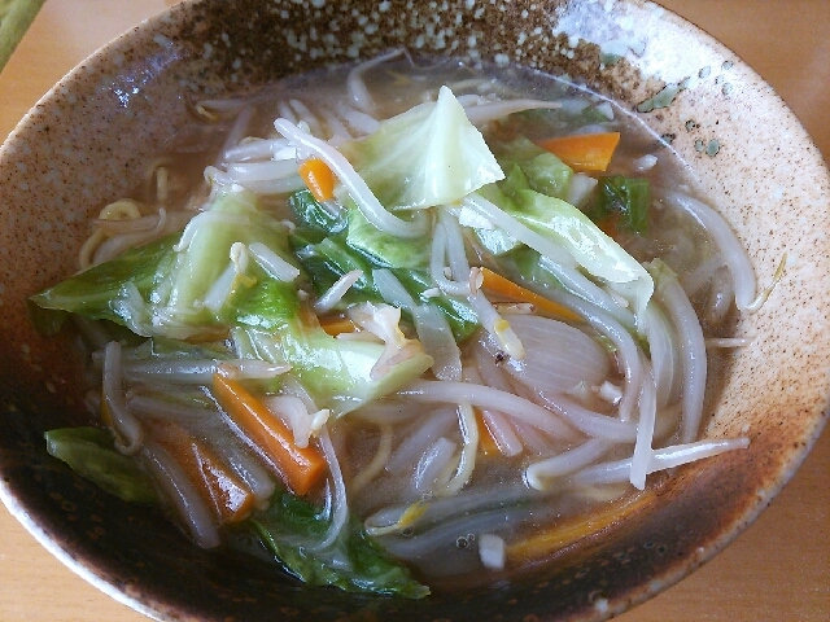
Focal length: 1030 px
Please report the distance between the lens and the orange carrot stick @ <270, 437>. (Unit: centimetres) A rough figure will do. 24 cm.
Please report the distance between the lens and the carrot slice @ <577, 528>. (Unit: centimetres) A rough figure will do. 23 cm.
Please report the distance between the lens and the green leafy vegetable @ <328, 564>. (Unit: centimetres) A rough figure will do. 23 cm.
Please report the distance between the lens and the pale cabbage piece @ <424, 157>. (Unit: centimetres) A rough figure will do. 26 cm.
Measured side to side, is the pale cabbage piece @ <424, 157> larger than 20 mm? Yes.
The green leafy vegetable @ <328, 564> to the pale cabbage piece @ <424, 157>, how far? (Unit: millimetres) 105 mm.
